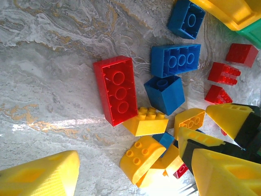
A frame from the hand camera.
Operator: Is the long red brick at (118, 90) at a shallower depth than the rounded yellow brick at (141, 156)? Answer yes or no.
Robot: Yes
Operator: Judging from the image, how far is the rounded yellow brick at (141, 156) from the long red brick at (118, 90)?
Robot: 9.9 centimeters
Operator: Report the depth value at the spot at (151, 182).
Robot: 23.1 centimeters
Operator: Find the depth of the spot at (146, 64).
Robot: 18.9 centimeters
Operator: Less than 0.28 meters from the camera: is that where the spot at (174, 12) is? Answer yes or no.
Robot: Yes
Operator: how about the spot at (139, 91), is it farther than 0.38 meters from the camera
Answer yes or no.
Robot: No
